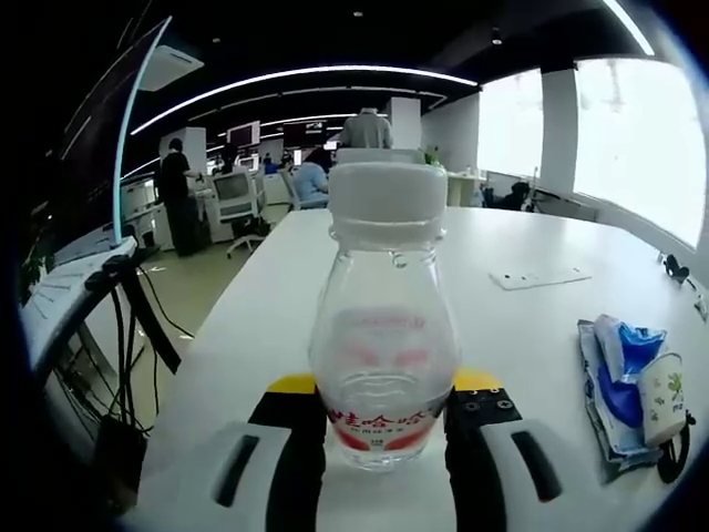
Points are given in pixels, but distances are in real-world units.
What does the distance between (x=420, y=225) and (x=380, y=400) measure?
54 millimetres

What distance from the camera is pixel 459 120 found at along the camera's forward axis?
13.081ft

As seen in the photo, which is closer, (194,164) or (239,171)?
(239,171)

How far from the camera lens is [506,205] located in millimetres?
2181

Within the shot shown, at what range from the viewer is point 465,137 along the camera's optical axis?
3908 mm

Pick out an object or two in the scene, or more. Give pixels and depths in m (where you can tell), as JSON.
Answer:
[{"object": "bottle", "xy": [383, 333], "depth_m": 0.063}, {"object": "white table", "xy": [532, 333], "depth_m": 0.241}, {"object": "cup", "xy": [663, 397]}, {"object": "flat white card", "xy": [540, 276], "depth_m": 0.371}]

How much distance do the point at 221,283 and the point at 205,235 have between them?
4.150ft

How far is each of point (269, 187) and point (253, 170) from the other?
1.82 m

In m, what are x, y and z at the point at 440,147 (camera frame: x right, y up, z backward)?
(1.533, 3.026, -4.955)

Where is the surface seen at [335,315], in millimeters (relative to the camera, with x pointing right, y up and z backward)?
(-12, -12, -66)

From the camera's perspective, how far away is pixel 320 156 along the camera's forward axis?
226.9 centimetres

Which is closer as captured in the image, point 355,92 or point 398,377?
point 398,377

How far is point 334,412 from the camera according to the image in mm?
77

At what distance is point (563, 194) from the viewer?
2.01m

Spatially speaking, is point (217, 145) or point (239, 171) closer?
point (239, 171)

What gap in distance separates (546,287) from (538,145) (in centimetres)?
324.6

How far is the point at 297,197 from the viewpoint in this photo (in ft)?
6.63

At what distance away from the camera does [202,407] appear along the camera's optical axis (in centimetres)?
14.5
